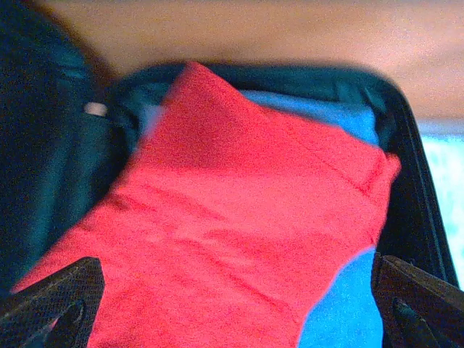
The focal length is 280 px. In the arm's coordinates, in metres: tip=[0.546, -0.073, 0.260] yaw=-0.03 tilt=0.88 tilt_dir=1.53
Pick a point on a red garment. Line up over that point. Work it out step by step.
Red garment: pixel (239, 217)
Spot straight below the gripper: (235, 288)
Error right in the image ≈ 0.004 m
Error up in the image ≈ 0.058 m
Image right, in the arm's axes = (cos(yaw), sin(yaw)) = (cos(-0.03), sin(-0.03)) = (1.000, -0.030)
Image up, in the arm's axes = (-sin(yaw), cos(yaw)) = (0.030, 1.000)
Move = error right * image right + error up * image up = 0.004 * (1.000, -0.030) + 0.058 * (0.030, 1.000) = (0.006, 0.058) m
New position = tip + move = (0.546, -0.073) + (0.006, 0.058) = (0.552, -0.015) m
Length of the move = sqrt(0.006^2 + 0.058^2) = 0.058 m
Lined up before moving (within 0.02 m)? 0.058 >= 0.02, so no
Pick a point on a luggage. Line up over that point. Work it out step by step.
Luggage: pixel (406, 145)
Spot straight below the gripper: (235, 288)
Error right in the image ≈ 0.170 m
Error up in the image ≈ 0.129 m
Image right, in the arm's axes = (cos(yaw), sin(yaw)) = (cos(-0.03), sin(-0.03)) = (1.000, -0.030)
Image up, in the arm's axes = (-sin(yaw), cos(yaw)) = (0.030, 1.000)
Move = error right * image right + error up * image up = 0.170 * (1.000, -0.030) + 0.129 * (0.030, 1.000) = (0.174, 0.124) m
New position = tip + move = (0.546, -0.073) + (0.174, 0.124) = (0.720, 0.051) m
Length of the move = sqrt(0.174^2 + 0.124^2) = 0.214 m
Lined up before moving (within 0.02 m)? 0.214 >= 0.02, so no
